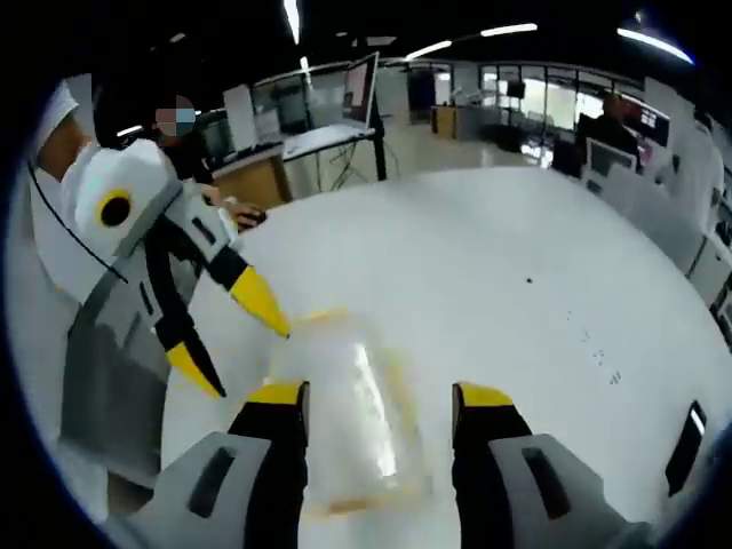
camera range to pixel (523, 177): 0.651 metres
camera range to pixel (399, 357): 0.265 metres
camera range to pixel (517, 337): 0.257 metres
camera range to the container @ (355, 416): 0.217 metres
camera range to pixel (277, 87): 3.948 metres
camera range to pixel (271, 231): 0.528 metres
